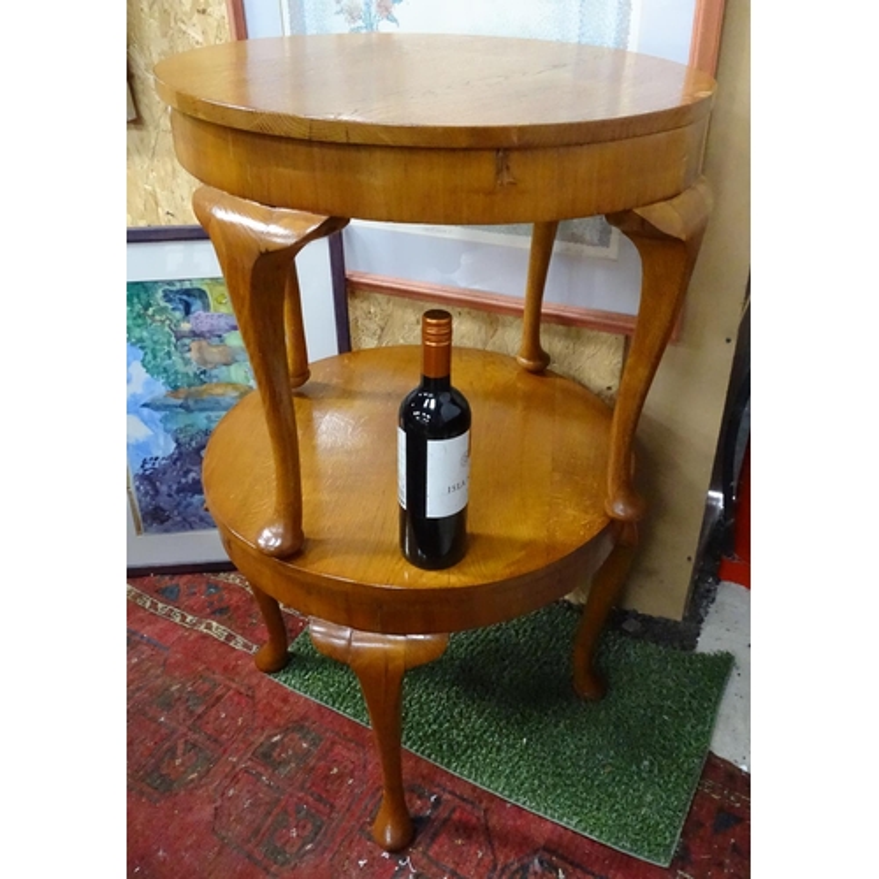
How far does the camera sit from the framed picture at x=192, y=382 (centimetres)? 184.8 cm
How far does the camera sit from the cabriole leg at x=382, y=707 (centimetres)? 136.3 cm
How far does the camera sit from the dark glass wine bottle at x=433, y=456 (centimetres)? 122.3 cm
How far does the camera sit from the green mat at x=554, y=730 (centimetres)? 161.8 cm
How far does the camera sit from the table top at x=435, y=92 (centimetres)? 114.4 cm
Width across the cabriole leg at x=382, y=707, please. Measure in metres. 0.106 m
